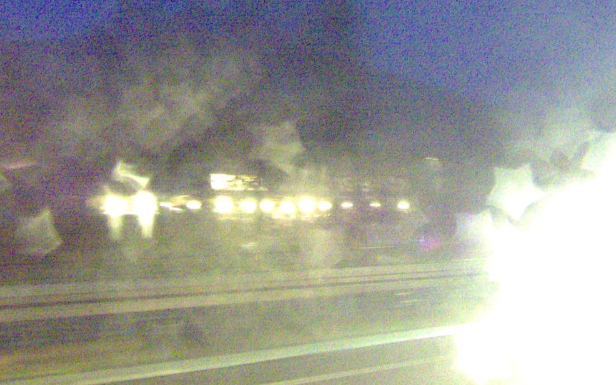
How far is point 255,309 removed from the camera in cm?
652

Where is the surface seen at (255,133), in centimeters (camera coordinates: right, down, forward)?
(-309, -328, 3560)

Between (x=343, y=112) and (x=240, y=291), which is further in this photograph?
(x=343, y=112)

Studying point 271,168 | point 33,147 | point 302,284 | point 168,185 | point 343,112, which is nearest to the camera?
point 302,284

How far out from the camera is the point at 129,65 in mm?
48026

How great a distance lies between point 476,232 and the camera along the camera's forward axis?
53323mm

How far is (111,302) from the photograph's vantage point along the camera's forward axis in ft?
17.8

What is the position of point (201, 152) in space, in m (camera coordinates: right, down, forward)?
(-6.96, -2.52, 39.55)

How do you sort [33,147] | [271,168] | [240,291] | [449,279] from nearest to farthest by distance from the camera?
1. [240,291]
2. [449,279]
3. [33,147]
4. [271,168]

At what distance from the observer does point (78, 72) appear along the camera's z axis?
32087mm

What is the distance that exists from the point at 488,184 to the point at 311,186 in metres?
31.4

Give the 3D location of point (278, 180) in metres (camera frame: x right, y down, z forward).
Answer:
(-1.93, -0.71, 38.85)

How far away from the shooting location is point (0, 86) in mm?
28772

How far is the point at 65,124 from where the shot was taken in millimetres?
32538

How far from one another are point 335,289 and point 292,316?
23.8 inches

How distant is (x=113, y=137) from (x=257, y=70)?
10018 mm

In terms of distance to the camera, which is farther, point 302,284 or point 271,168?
point 271,168

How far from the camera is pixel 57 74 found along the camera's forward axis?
31.2 metres

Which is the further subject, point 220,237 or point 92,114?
point 220,237

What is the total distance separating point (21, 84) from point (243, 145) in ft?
47.2

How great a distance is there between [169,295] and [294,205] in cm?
3928

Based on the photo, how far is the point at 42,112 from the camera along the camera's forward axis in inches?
1114

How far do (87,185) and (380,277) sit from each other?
2630 centimetres
